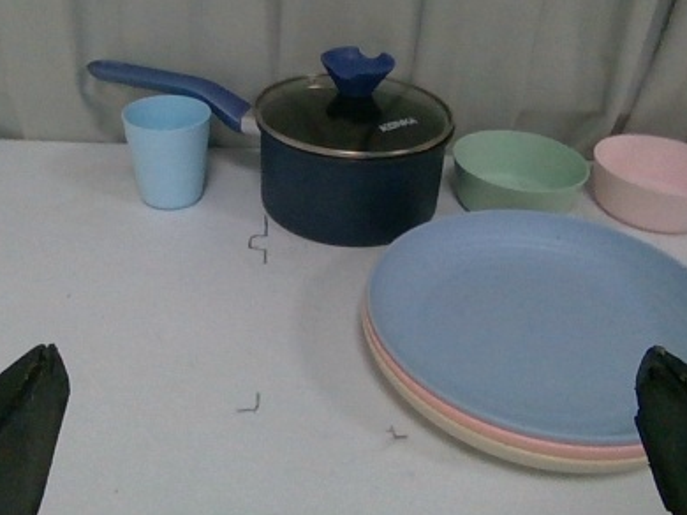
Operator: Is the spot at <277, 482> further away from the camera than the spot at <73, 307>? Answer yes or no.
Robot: No
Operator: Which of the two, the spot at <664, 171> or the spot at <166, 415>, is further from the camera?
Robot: The spot at <664, 171>
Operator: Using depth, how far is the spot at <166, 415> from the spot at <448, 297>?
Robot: About 21.7 cm
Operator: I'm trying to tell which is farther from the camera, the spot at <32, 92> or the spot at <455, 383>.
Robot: The spot at <32, 92>
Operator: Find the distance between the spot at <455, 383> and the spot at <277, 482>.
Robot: About 12.8 cm
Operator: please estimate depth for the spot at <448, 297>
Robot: About 52.2 cm
